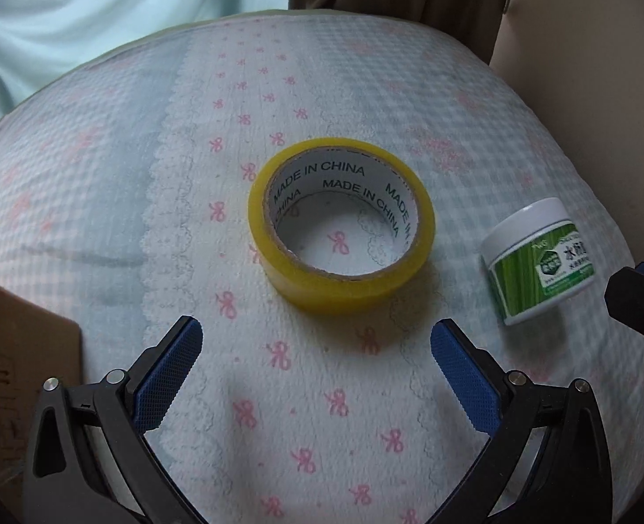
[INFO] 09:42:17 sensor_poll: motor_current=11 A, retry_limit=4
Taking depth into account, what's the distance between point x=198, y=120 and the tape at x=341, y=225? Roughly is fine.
about 162 mm
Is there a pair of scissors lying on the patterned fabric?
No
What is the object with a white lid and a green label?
A small plastic jar
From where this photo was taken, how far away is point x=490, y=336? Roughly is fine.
about 142 mm
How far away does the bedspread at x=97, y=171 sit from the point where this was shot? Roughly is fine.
about 167 mm
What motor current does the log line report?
11 A
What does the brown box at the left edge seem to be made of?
It seems to be made of cardboard.
